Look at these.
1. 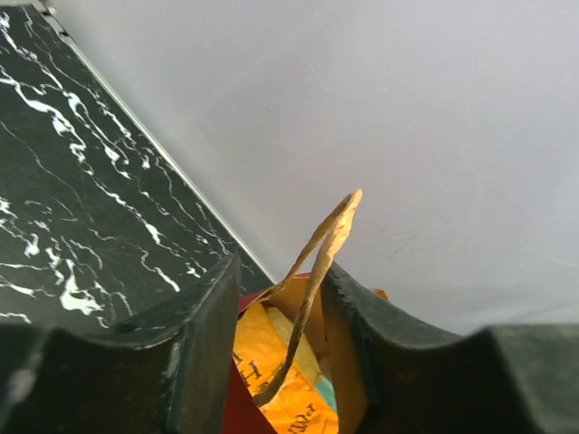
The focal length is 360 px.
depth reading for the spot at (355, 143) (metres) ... 0.477
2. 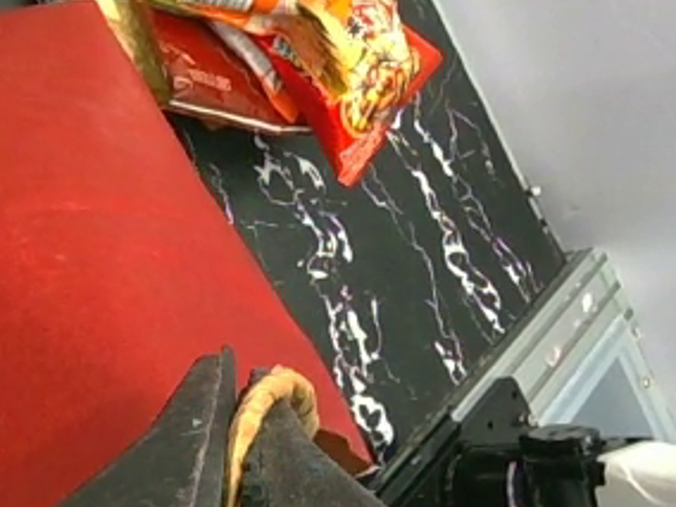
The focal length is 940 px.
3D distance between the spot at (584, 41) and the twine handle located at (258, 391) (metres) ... 0.694
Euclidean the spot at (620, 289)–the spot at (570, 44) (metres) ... 0.233
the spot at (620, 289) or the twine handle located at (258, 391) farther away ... spot at (620, 289)
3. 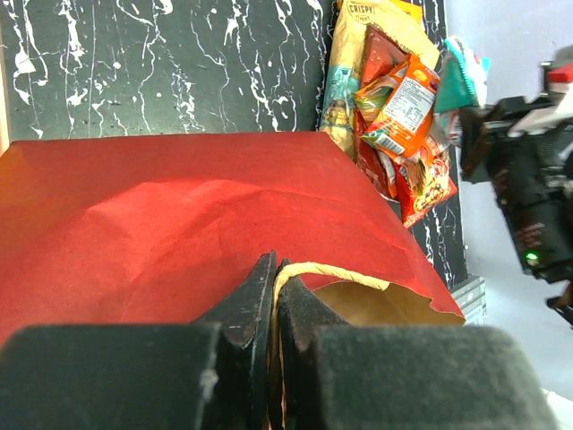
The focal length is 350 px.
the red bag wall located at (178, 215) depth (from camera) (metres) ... 0.196
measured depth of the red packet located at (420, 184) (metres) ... 0.480
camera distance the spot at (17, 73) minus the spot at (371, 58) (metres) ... -0.175
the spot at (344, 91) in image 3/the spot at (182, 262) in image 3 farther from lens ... spot at (344, 91) in image 3
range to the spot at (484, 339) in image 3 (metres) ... 0.032
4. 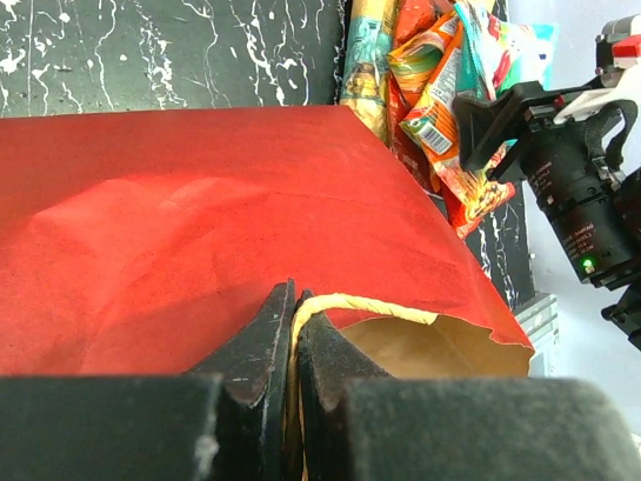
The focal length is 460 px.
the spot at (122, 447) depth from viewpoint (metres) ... 0.029
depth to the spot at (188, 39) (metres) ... 0.395
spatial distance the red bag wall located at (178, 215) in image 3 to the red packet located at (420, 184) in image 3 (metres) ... 0.380
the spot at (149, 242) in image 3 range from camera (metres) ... 0.184
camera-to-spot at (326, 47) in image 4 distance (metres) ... 0.485
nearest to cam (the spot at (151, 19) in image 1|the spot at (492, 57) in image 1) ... spot at (492, 57) in image 1
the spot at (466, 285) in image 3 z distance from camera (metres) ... 0.749
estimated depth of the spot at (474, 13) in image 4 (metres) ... 0.417
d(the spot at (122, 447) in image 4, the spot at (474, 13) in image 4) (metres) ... 0.470
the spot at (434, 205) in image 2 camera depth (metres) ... 0.718
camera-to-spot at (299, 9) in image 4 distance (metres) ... 0.460
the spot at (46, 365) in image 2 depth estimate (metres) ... 0.169
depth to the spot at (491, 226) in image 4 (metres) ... 0.685
